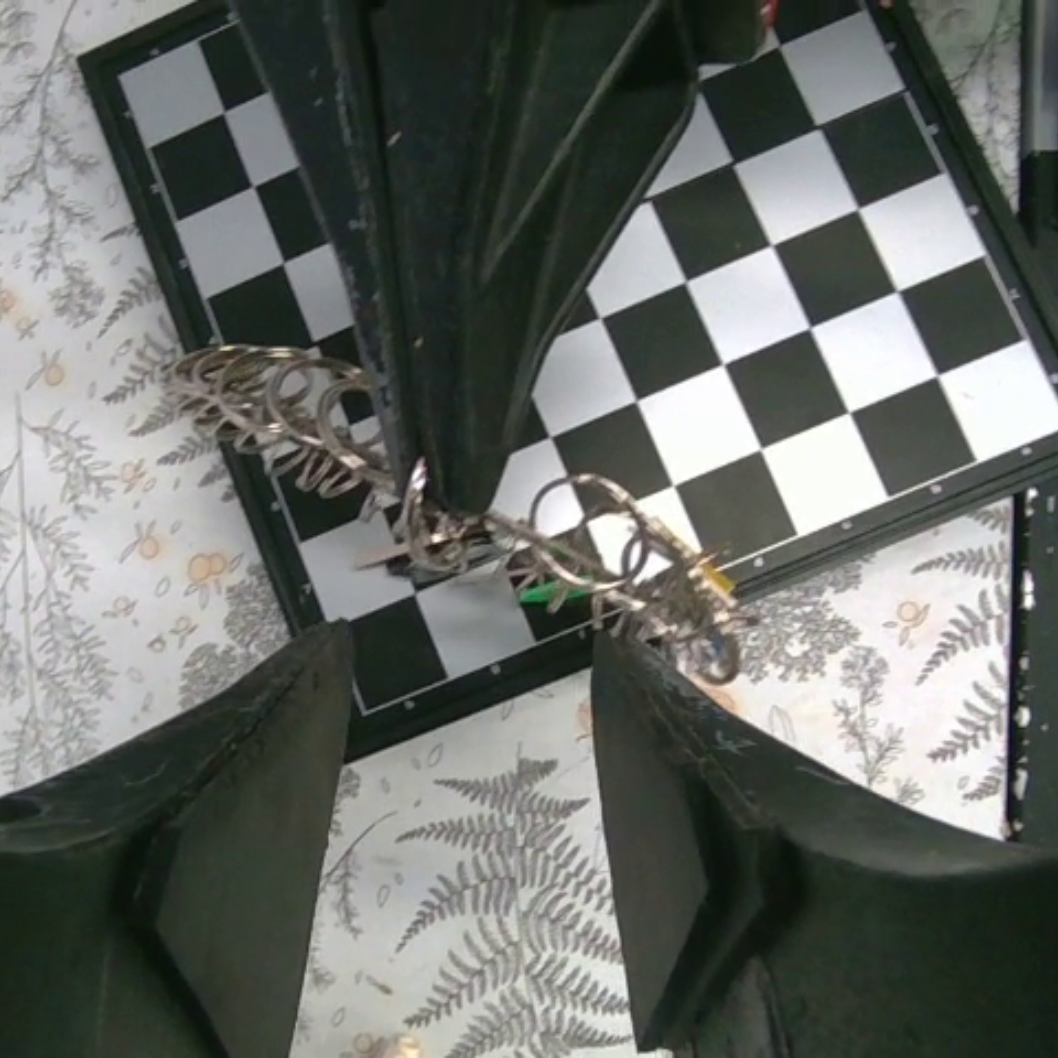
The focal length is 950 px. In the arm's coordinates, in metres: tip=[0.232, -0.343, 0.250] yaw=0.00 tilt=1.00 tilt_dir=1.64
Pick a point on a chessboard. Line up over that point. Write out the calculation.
Chessboard: at (805, 380)
Where the gripper would land: (527, 660)
Gap right in the picture ≈ 0.106 m
Gap up in the picture ≈ 0.106 m
Picture right, in the arm's axes = (cos(yaw), sin(yaw)) = (cos(0.00), sin(0.00)) = (1.000, 0.000)
Picture up, in the arm's axes = (-sin(yaw), cos(yaw)) = (0.000, 1.000)
Move = gap right × picture right + gap up × picture up = 0.106 × (1.000, 0.000) + 0.106 × (0.000, 1.000) = (0.106, 0.106) m
New position = tip + move = (0.232, -0.343) + (0.106, 0.106) = (0.338, -0.237) m
Distance to move = √(0.106² + 0.106²) = 0.150 m
Lined up before the move (within 0.02 m)? 0.150 ≥ 0.02, so no
